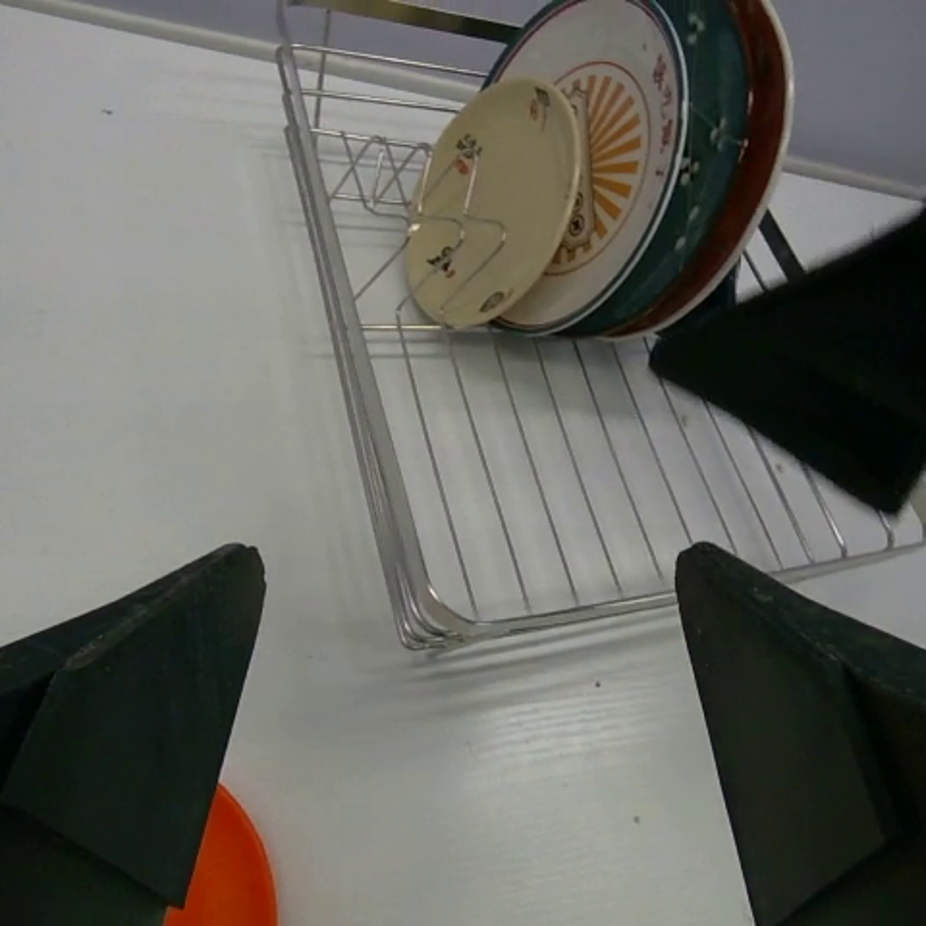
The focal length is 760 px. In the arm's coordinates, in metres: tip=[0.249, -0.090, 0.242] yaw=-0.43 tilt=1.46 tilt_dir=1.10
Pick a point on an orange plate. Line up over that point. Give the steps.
Orange plate: at (234, 886)
Spot straight below the gripper: (308, 774)
Error right in the picture: about -0.024 m
Error up in the picture: about -0.045 m
Picture right, in the arm's axes = (cos(yaw), sin(yaw)) = (cos(-0.43), sin(-0.43)) = (0.909, -0.417)
Picture up, in the arm's axes = (-sin(yaw), cos(yaw)) = (0.417, 0.909)
Move = error right * picture right + error up * picture up = -0.024 * (0.909, -0.417) + (-0.045) * (0.417, 0.909) = (-0.041, -0.031) m
Target = tip + move = (0.249, -0.090) + (-0.041, -0.031) = (0.208, -0.121) m
Distance to move = sqrt((-0.041)^2 + (-0.031)^2) = 0.051 m
Already lined up (within 0.02 m)? 0.051 >= 0.02, so no
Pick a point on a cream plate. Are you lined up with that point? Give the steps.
Cream plate: at (496, 193)
Spot straight below the gripper: (308, 774)
Error right in the picture: about 0.059 m
Error up in the picture: about 0.316 m
Picture right, in the arm's axes = (cos(yaw), sin(yaw)) = (cos(-0.43), sin(-0.43)) = (0.909, -0.417)
Picture up, in the arm's axes = (-sin(yaw), cos(yaw)) = (0.417, 0.909)
Move = error right * picture right + error up * picture up = 0.059 * (0.909, -0.417) + 0.316 * (0.417, 0.909) = (0.185, 0.263) m
Target = tip + move = (0.249, -0.090) + (0.185, 0.263) = (0.434, 0.173) m
Distance to move = sqrt(0.185^2 + 0.263^2) = 0.322 m
Lined up (within 0.02 m)? 0.322 >= 0.02, so no
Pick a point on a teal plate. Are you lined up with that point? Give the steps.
Teal plate: at (714, 87)
Spot straight below the gripper: (308, 774)
Error right in the picture: about 0.135 m
Error up in the picture: about 0.297 m
Picture right, in the arm's axes = (cos(yaw), sin(yaw)) = (cos(-0.43), sin(-0.43)) = (0.909, -0.417)
Picture up, in the arm's axes = (-sin(yaw), cos(yaw)) = (0.417, 0.909)
Move = error right * picture right + error up * picture up = 0.135 * (0.909, -0.417) + 0.297 * (0.417, 0.909) = (0.247, 0.214) m
Target = tip + move = (0.249, -0.090) + (0.247, 0.214) = (0.496, 0.124) m
Distance to move = sqrt(0.247^2 + 0.214^2) = 0.327 m
Lined up (within 0.02 m)? 0.327 >= 0.02, so no
